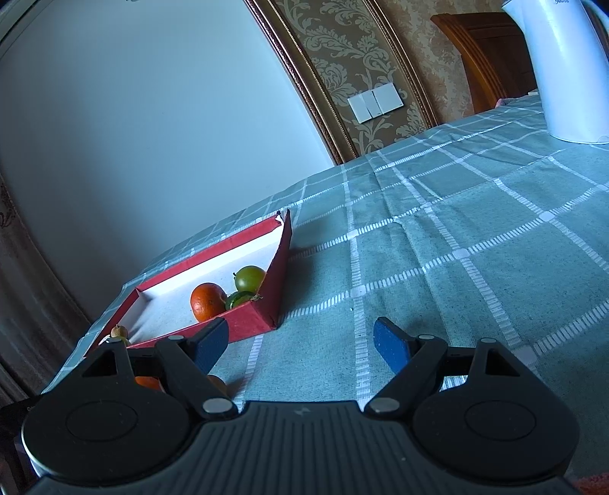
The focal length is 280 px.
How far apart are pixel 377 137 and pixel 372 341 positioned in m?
0.823

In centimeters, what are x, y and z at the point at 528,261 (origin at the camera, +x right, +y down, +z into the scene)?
(16.0, 0.5, 15.4)

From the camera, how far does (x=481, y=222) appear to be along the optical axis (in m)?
0.218

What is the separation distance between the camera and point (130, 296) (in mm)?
446

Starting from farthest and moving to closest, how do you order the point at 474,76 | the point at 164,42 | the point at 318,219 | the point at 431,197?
the point at 474,76, the point at 164,42, the point at 318,219, the point at 431,197

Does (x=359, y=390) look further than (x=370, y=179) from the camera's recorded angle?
No

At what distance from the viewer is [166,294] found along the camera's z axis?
44.2 cm

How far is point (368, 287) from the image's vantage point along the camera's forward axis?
22.4cm

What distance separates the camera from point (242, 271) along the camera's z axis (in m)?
0.285

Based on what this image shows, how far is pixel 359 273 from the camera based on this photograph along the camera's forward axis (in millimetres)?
247

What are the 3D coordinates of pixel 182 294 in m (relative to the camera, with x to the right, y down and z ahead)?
(-0.180, 0.062, 0.406)

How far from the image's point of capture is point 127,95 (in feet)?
2.461

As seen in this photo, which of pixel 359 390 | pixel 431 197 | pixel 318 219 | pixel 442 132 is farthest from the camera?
pixel 442 132

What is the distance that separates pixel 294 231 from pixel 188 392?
1.193 feet

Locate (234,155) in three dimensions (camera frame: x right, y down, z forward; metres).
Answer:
(-0.222, -0.327, 0.885)

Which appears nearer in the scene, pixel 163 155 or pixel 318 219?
pixel 318 219

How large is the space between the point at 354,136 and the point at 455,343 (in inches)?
32.17

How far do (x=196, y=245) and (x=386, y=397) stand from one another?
26.84 inches

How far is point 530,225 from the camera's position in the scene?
0.178 m

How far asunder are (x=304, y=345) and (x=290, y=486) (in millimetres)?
170

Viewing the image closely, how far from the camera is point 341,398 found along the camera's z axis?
147mm

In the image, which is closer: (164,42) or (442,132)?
(442,132)

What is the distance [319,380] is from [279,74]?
3.034 ft
